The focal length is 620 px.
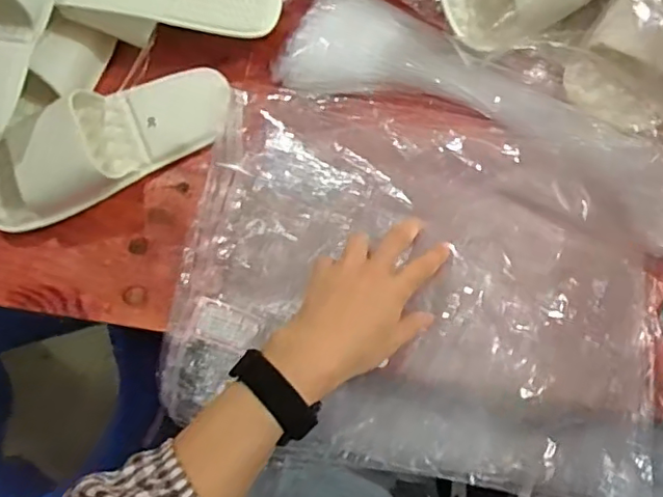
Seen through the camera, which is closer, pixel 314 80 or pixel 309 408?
pixel 309 408

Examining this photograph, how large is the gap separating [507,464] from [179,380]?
26.4 cm

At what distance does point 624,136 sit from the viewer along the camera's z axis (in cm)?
51.3

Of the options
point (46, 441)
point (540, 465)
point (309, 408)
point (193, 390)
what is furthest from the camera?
point (46, 441)

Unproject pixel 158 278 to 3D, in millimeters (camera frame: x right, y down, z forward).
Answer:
(-150, 25, 560)

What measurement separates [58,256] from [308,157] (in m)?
0.24

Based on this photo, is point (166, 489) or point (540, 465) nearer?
point (166, 489)

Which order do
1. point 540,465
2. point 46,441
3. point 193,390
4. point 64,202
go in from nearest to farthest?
1. point 540,465
2. point 193,390
3. point 64,202
4. point 46,441

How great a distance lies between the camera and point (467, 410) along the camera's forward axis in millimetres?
476

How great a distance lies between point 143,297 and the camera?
0.55 m

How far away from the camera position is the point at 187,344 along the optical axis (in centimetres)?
51.1

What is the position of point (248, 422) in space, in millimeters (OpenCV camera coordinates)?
(-49, 107, 391)

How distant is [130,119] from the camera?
0.59 m

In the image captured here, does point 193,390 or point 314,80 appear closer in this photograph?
point 193,390

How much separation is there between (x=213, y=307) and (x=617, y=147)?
1.217ft

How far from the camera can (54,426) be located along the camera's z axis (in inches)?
37.82

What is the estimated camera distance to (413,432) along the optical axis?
474 mm

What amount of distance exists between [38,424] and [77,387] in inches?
2.71

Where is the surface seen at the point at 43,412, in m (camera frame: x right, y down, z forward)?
(-0.418, 0.238, 0.957)

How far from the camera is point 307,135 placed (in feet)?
1.73

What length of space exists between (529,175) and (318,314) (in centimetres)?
22.2

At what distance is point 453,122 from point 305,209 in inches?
6.06

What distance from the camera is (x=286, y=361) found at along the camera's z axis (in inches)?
16.19
